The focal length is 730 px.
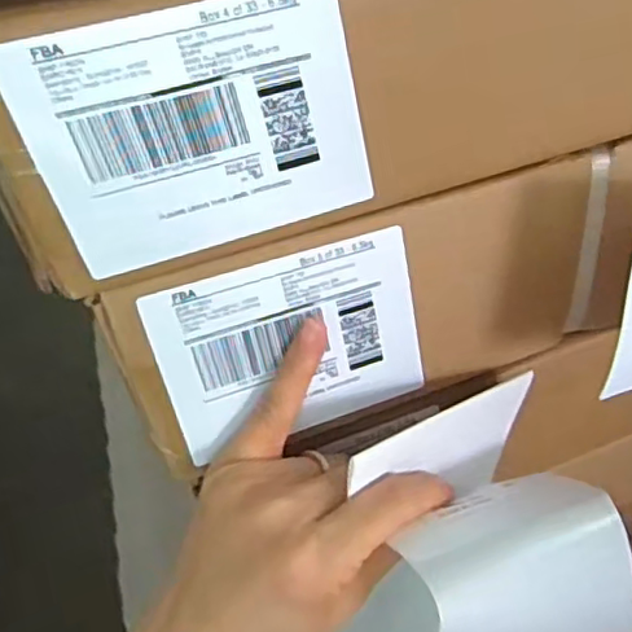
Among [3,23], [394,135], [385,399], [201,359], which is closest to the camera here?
[3,23]

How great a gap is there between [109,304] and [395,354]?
0.368ft

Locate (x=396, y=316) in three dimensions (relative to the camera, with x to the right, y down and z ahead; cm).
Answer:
(3.4, -0.1, 29.7)

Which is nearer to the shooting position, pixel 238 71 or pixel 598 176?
pixel 238 71

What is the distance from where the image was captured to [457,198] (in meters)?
0.282

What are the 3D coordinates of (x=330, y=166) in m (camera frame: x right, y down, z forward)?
(0.006, -0.053, 0.253)

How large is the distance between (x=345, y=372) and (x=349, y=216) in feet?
0.227

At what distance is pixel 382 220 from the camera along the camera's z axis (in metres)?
0.276

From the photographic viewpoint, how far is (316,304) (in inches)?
11.30

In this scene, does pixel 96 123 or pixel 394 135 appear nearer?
pixel 96 123

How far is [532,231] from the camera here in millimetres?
301

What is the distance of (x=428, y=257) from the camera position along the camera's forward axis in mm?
292

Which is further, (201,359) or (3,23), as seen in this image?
(201,359)

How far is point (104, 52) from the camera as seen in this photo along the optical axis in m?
0.218

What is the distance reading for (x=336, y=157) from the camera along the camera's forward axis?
252mm

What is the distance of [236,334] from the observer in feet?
0.931

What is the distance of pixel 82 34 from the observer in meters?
0.214

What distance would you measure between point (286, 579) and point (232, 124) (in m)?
0.154

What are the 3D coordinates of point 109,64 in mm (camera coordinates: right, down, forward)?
(-58, -74, 220)

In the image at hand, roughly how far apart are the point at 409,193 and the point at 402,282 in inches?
1.51

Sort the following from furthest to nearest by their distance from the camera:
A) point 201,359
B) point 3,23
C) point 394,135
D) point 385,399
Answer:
point 385,399 > point 201,359 > point 394,135 > point 3,23

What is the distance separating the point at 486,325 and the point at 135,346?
14.8cm
